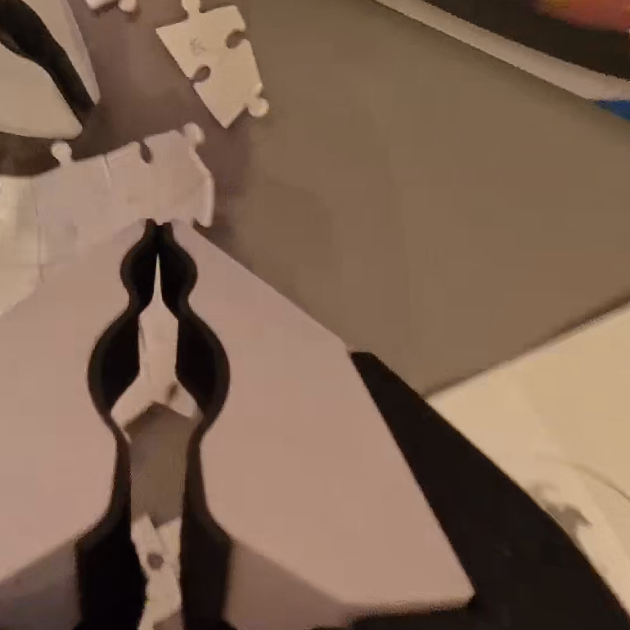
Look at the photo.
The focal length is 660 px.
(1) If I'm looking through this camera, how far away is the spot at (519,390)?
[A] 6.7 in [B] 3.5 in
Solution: A
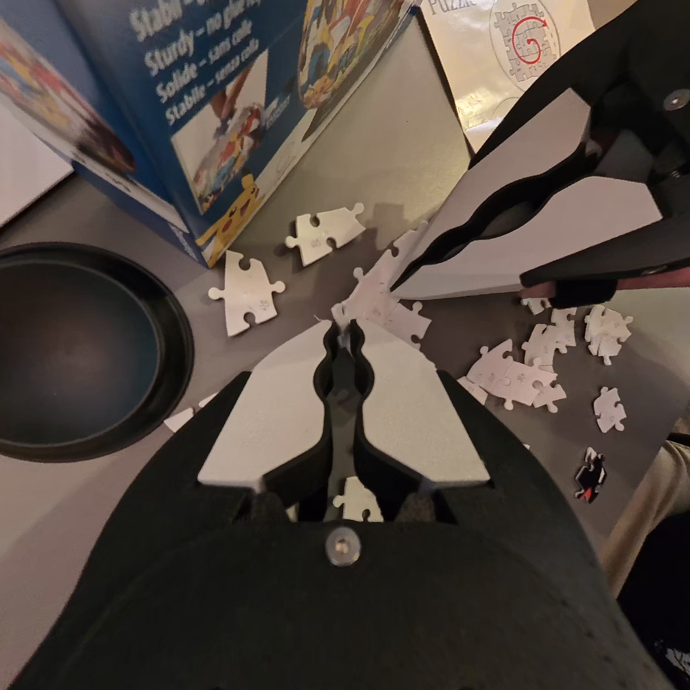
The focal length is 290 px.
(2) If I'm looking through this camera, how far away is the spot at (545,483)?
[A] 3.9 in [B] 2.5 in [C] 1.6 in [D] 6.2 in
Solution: B
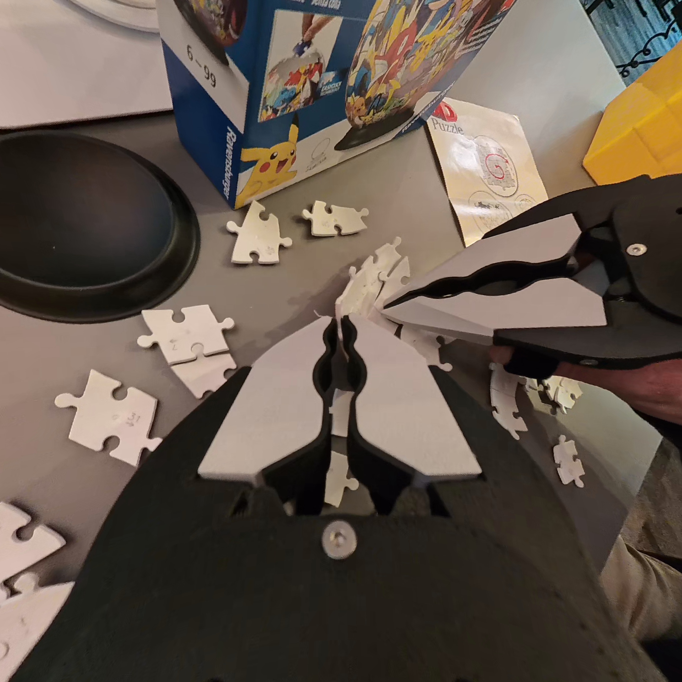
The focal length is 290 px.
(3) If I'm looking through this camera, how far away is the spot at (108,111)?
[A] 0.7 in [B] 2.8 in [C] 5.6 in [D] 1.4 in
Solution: C
